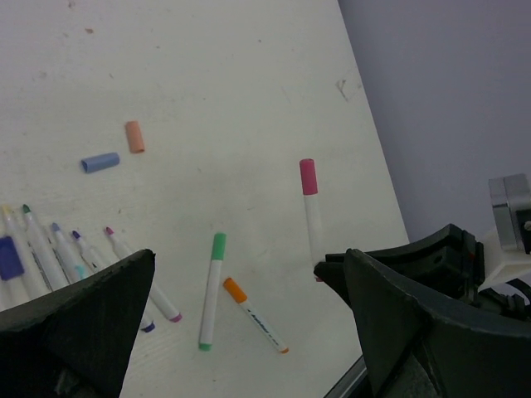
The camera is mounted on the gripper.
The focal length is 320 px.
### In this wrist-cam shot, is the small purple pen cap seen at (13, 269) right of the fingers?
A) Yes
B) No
B

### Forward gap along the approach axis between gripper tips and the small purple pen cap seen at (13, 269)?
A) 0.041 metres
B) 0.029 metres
A

